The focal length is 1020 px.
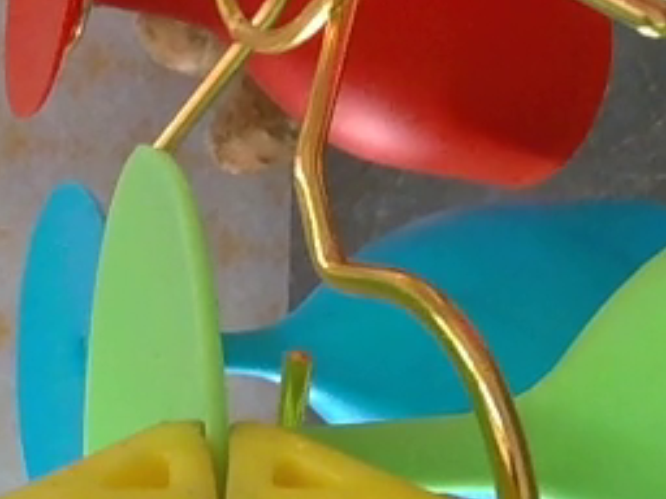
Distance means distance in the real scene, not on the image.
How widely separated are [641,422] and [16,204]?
69.1cm

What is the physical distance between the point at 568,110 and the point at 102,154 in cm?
55.0

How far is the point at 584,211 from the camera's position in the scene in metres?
0.277

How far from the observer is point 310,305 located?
0.835 feet

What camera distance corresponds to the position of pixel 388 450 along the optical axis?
0.132 metres

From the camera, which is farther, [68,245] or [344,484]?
[68,245]

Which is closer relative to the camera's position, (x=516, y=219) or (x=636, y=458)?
(x=636, y=458)

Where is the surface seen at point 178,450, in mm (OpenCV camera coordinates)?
(-13, 16, 85)

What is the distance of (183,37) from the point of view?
1.927 feet

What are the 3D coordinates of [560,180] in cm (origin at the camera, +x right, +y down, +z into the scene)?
(11.6, -3.7, 53.7)

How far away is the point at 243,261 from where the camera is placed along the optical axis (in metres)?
0.859

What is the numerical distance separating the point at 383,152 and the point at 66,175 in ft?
1.717

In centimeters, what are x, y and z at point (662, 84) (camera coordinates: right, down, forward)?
(15.1, -7.7, 47.9)

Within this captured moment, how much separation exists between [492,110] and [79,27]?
0.409 feet

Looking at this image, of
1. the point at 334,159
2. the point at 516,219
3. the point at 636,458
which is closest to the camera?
the point at 636,458

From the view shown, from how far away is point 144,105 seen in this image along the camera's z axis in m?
0.818

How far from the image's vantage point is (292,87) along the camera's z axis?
297 millimetres

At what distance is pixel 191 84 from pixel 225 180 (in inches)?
3.37

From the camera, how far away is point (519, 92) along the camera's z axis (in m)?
0.303

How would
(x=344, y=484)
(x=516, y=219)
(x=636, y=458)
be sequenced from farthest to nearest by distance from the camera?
(x=516, y=219) > (x=636, y=458) > (x=344, y=484)

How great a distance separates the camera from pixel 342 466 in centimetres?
8.5

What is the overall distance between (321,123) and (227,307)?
716 millimetres
